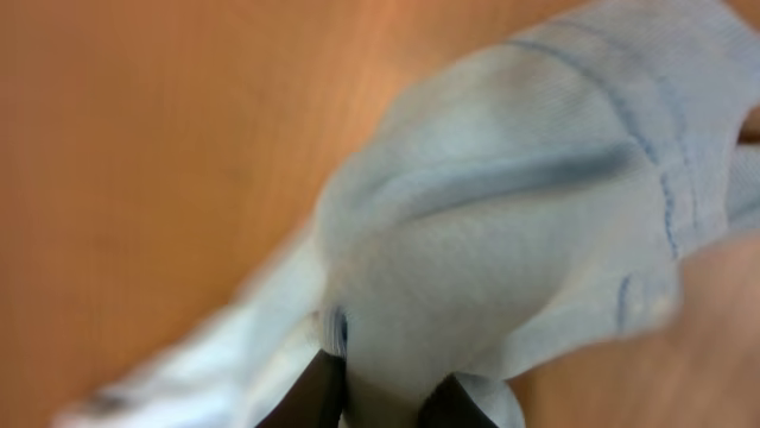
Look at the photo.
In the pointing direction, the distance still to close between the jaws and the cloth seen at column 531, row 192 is 4.4 cm.
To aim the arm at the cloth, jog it 5.0 cm to the right and 2.5 cm up.
